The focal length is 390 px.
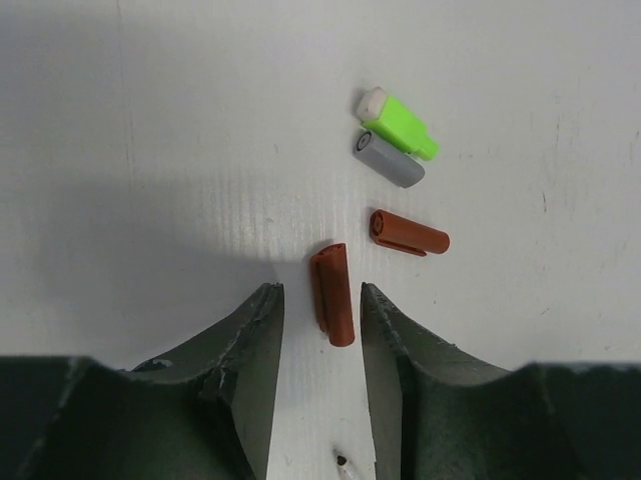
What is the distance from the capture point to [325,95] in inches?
5.97

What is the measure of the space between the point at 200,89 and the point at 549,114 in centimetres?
19.0

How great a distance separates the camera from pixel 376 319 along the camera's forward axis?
0.104m

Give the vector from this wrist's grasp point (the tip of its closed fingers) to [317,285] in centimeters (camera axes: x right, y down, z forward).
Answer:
(-0.1, -0.2, 0.6)

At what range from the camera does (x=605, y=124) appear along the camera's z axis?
24.4 cm

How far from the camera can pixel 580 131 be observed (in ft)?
0.764

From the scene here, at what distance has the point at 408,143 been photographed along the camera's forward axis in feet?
0.518

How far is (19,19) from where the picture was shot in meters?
0.106

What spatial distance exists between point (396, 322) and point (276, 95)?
92mm

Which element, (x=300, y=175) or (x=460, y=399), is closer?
(x=460, y=399)

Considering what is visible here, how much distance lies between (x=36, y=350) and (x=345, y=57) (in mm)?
147

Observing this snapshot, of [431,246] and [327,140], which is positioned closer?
[327,140]

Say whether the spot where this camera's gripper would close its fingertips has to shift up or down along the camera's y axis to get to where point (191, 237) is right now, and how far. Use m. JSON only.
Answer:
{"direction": "up", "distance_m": 0.020}

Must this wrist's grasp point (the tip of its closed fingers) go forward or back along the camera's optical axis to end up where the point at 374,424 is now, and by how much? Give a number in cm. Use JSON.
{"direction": "back", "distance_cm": 4.3}

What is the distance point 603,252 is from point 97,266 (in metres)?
0.296

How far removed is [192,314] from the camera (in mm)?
138

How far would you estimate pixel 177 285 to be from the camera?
0.135 metres

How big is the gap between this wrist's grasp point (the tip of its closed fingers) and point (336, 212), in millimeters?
33

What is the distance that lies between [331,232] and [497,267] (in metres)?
0.106

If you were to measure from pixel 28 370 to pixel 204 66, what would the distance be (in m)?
0.120

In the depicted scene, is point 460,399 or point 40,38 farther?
point 40,38

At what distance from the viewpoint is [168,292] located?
0.438 ft

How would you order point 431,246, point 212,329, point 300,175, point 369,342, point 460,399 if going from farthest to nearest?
point 431,246
point 300,175
point 369,342
point 212,329
point 460,399

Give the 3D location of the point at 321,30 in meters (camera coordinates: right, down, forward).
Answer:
(0.000, -0.081, 0.147)

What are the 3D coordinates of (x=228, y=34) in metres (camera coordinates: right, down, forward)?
(-0.031, -0.071, 0.132)

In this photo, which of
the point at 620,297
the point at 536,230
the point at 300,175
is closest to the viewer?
the point at 300,175

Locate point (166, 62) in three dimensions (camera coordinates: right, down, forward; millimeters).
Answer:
(-49, -58, 124)
